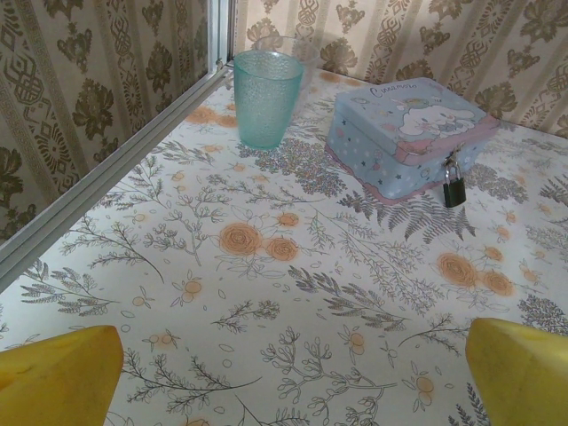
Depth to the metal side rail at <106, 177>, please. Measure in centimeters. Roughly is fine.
37

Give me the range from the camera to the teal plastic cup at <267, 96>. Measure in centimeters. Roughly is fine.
37

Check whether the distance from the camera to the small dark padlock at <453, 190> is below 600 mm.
Yes.

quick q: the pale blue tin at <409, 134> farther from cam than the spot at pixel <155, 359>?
Yes.

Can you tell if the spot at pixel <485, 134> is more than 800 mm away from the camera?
No.

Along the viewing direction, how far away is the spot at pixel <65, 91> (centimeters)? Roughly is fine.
36

